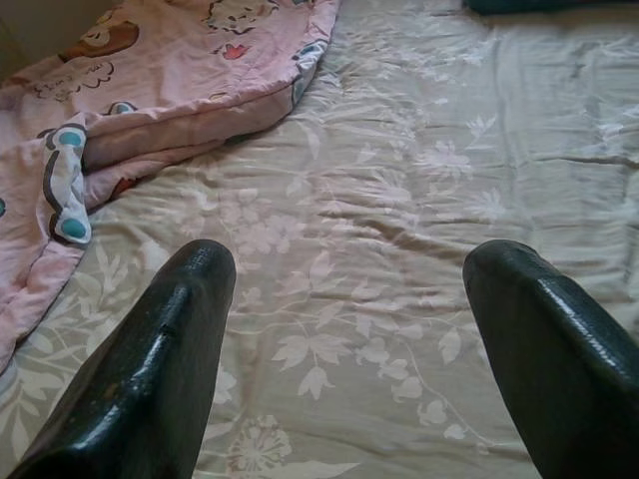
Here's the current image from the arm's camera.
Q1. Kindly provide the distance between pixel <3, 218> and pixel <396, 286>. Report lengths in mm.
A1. about 491 mm

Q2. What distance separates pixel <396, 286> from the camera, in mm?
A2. about 441 mm

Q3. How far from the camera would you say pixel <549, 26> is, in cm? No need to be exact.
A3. about 81 cm

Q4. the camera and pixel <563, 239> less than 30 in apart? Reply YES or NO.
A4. YES

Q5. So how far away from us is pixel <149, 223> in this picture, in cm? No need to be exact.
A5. about 54 cm

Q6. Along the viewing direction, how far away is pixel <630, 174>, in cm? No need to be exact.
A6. about 52 cm

